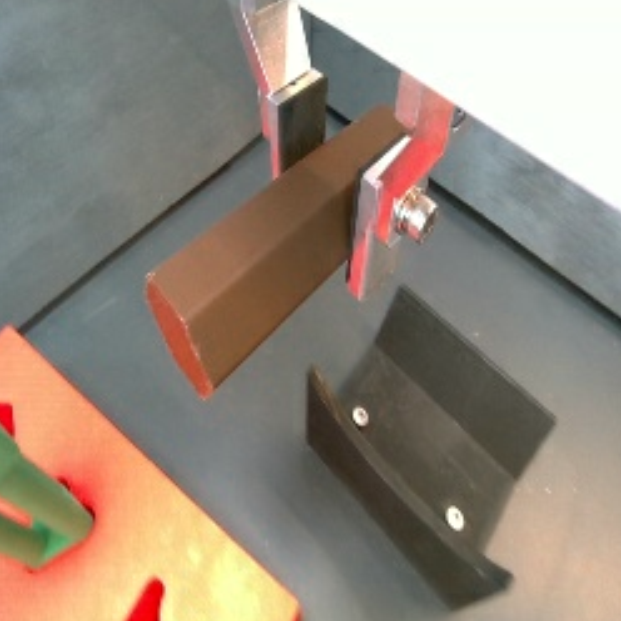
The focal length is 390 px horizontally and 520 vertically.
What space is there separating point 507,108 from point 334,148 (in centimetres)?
8.2

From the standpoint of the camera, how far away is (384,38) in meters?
0.08

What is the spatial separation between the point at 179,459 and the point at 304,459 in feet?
0.28

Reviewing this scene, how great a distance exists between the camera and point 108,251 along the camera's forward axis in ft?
1.10

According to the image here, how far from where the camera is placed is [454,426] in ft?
0.90

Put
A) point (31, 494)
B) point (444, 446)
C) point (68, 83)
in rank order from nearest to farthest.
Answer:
point (31, 494), point (444, 446), point (68, 83)

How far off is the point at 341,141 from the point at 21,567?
0.22 meters

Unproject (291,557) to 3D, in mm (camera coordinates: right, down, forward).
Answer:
(-12, 115, 242)

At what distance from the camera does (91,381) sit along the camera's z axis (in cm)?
29.2

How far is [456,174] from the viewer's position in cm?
36.9

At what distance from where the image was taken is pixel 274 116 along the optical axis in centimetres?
13.6

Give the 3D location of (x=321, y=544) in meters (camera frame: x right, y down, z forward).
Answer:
(0.007, 0.111, 0.246)

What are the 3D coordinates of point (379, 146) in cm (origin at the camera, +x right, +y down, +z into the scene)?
(2.6, -4.6, 14.6)

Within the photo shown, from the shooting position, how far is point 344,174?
0.14 meters

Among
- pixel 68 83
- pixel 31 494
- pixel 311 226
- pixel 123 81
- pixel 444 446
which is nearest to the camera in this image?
pixel 311 226

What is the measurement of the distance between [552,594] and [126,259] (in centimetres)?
36.6

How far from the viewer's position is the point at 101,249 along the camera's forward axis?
1.092 feet

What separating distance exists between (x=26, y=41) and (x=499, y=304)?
408 mm

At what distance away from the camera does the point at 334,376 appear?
298 mm

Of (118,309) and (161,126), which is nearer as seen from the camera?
(118,309)

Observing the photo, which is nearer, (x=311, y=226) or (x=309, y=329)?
(x=311, y=226)

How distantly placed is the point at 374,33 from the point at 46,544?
8.70 inches
